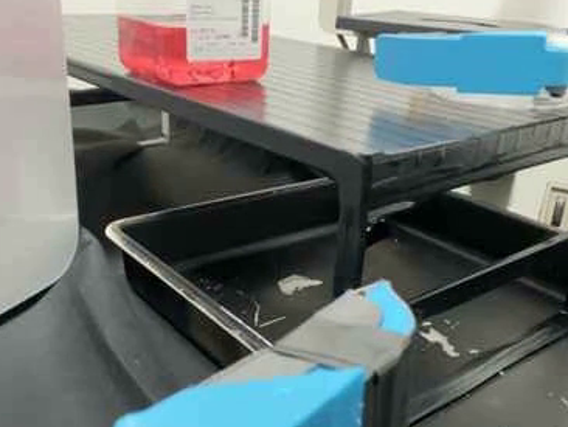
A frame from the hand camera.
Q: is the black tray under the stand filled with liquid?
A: No, just some pale scraps or marks.
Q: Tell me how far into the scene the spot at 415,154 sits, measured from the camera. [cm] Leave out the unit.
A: 28.9
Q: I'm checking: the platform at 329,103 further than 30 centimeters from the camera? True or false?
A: True.
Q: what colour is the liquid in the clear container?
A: The liquid is pinkish red.
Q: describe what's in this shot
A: A clear bottle of red liquid with a white label sits on a raised black ribbed stand, with a black tray below it and blue and grey gripper parts in view.
